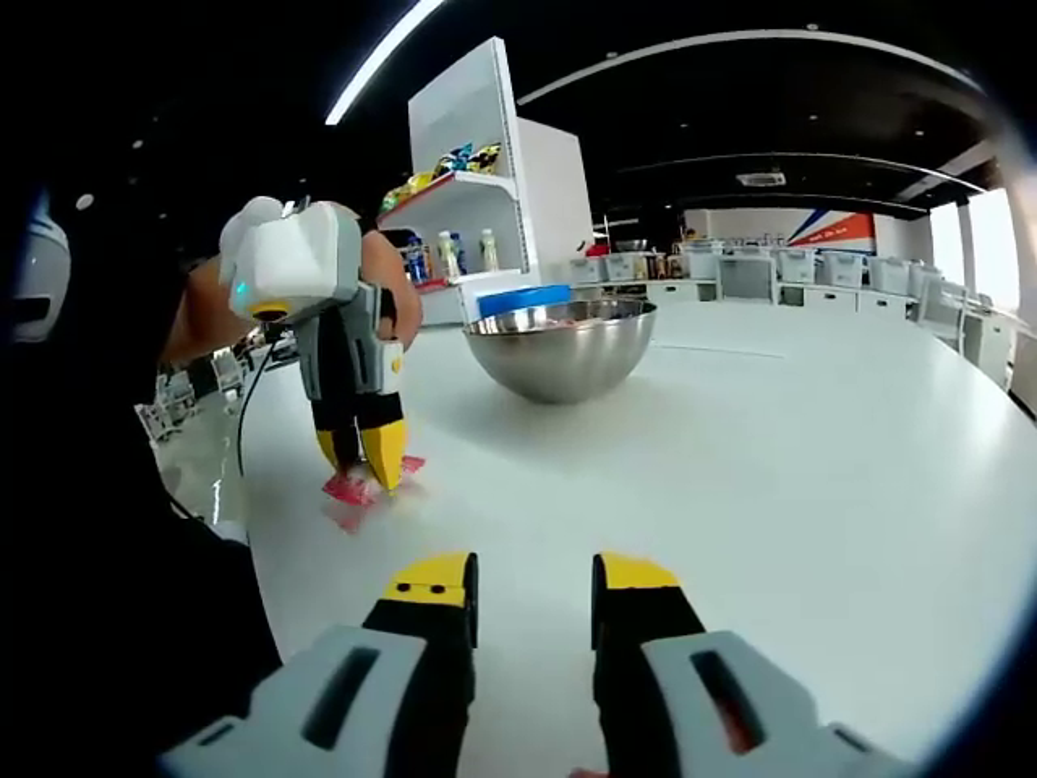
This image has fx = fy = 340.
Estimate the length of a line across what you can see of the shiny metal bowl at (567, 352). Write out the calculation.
Physical span: about 15.2 cm
Opposite edges: (481, 365), (646, 342)
Apparent span = sqrt((646 - 481)^2 + (365 - 342)^2) = 167 px
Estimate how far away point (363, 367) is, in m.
0.193
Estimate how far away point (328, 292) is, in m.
0.162
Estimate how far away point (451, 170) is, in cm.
99.3
